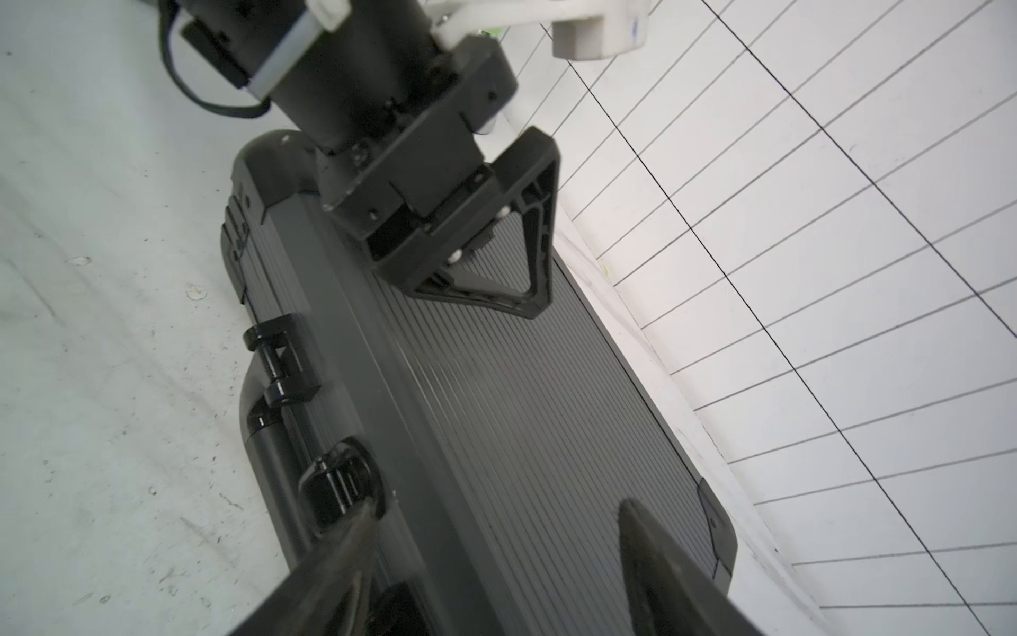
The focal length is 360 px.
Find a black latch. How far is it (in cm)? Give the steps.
Location: (270, 338)
Edges: (266, 321), (296, 403)
Apparent size = √((296 − 266)² + (403 − 321)²) = 87 px
True size ≈ 3.7 cm
Depth = focal length × true size ÷ apparent size = 360 × 3.7 ÷ 87 = 15.3 cm
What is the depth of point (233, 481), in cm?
18.1
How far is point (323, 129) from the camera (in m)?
0.120
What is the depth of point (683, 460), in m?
0.252
